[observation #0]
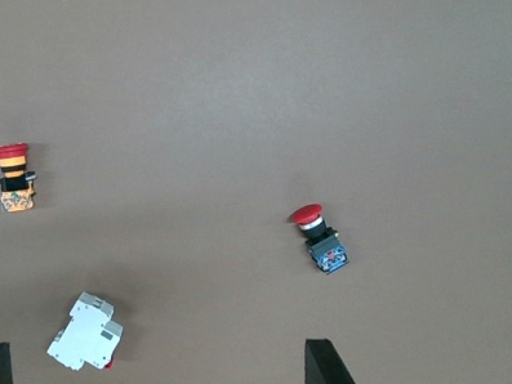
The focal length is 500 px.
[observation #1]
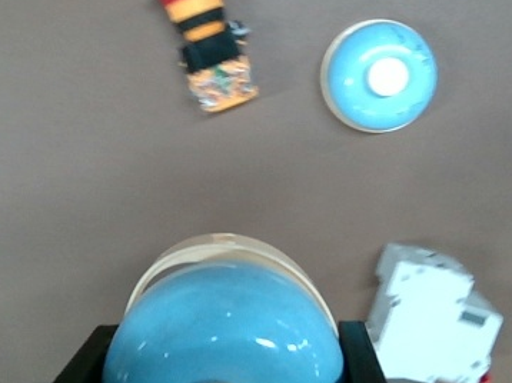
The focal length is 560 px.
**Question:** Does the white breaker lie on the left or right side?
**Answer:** right

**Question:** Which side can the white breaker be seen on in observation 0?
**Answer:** left

